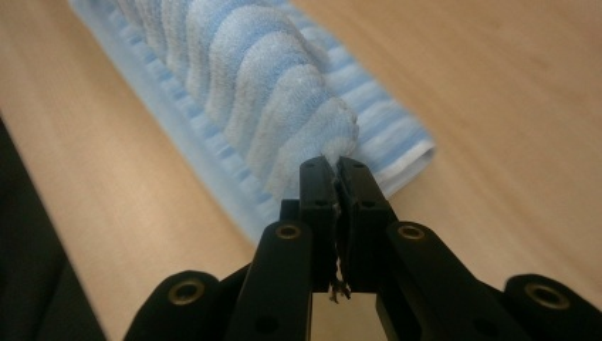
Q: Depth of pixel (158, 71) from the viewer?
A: Approximately 206 mm.
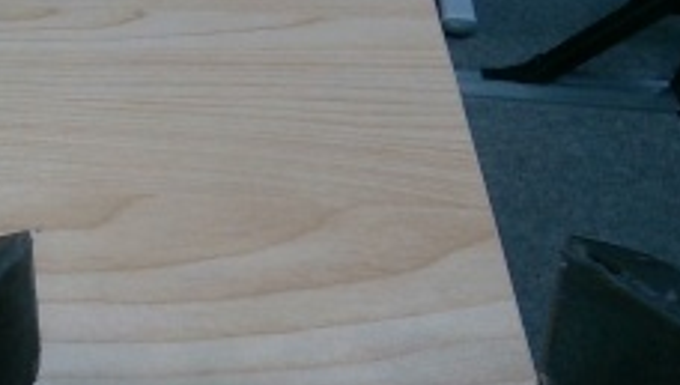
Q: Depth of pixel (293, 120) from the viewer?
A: Approximately 198 mm.
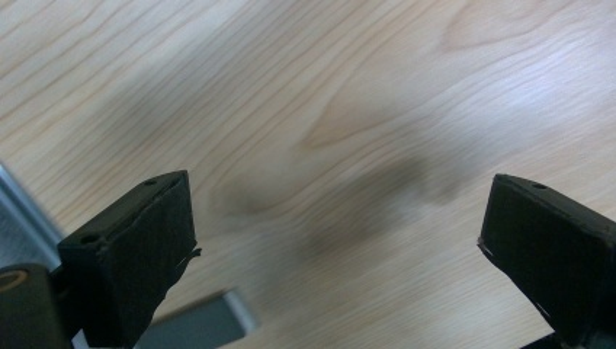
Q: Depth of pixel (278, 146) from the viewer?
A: Approximately 115 mm.
